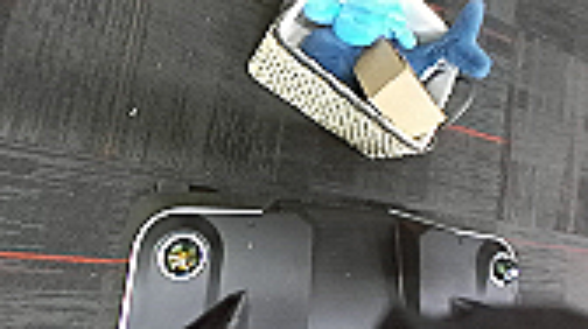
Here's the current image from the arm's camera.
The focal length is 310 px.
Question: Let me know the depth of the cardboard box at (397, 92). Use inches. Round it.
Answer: 22 inches

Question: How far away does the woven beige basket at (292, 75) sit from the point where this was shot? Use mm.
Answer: 604 millimetres

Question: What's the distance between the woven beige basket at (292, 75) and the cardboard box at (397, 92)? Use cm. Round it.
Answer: 20 centimetres

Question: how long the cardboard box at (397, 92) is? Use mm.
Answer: 213 millimetres

